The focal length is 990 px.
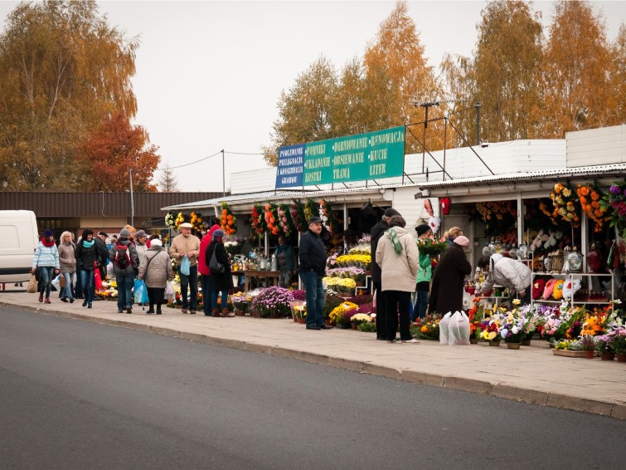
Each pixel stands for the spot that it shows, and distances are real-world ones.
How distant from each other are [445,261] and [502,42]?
45272 millimetres

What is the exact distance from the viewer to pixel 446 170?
25891mm

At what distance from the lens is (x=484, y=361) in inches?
499

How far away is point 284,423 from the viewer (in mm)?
8559

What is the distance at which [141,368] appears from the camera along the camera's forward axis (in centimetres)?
1250

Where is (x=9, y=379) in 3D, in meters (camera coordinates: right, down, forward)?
(-3.52, 1.67, 11.49)

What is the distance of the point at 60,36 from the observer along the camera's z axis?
2510 inches

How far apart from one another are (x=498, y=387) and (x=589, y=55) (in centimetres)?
4782

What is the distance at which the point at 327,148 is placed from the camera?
2600cm

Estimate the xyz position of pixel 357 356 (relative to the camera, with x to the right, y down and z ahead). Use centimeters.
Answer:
(60, 162, 1316)

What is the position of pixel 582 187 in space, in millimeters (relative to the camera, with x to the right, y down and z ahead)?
(4486, -794, 16377)

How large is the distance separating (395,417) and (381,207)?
574 inches

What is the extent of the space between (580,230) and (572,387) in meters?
8.75

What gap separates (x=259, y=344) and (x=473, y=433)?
6.94 metres

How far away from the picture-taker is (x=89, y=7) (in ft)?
214

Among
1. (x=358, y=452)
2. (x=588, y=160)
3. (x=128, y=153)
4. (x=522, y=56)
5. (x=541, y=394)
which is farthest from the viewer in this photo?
(x=128, y=153)

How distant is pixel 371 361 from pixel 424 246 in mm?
5570

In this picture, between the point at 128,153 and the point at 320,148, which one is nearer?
the point at 320,148

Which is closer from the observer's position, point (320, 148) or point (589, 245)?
point (589, 245)

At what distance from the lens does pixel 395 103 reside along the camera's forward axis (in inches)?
2421

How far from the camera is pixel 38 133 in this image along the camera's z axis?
64.3 metres

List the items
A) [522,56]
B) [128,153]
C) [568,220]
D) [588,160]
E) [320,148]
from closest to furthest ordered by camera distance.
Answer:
[568,220] < [588,160] < [320,148] < [522,56] < [128,153]

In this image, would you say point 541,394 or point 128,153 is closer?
point 541,394
